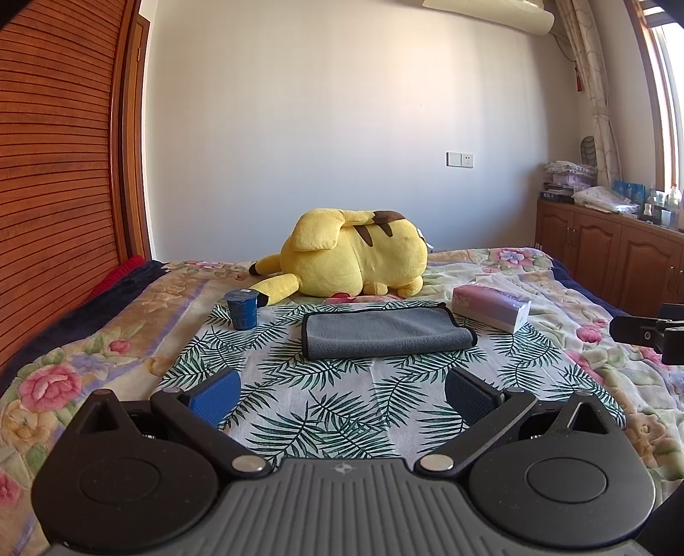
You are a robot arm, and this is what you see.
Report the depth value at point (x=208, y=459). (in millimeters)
Around 61 mm.
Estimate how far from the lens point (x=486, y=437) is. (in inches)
About 2.6 in from the camera.
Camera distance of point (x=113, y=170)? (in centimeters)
Point (x=113, y=170) sits about 68.7 cm away.
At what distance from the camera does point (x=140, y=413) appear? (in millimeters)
79 mm or so.
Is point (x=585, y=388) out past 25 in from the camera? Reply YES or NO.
NO
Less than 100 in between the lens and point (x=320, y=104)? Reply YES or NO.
YES
